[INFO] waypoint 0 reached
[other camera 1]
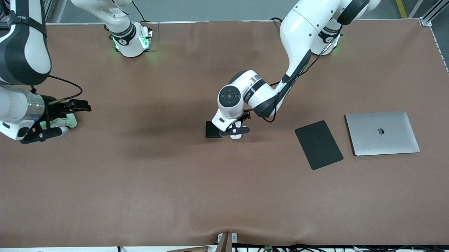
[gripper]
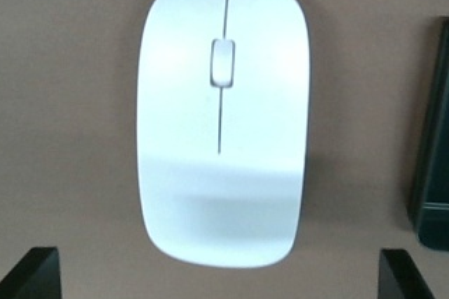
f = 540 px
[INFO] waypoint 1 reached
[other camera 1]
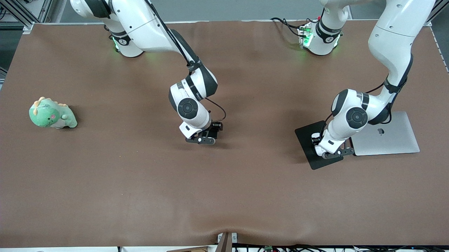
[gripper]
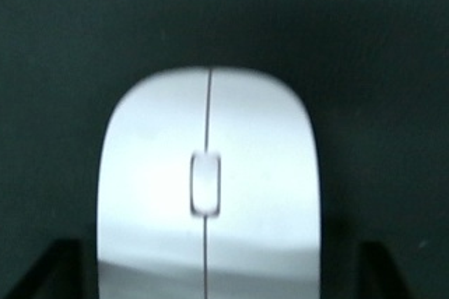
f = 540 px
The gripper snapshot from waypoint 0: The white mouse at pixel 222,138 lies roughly 4 cm from the fingertips.
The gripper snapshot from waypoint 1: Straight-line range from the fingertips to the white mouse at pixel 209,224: 5 cm.
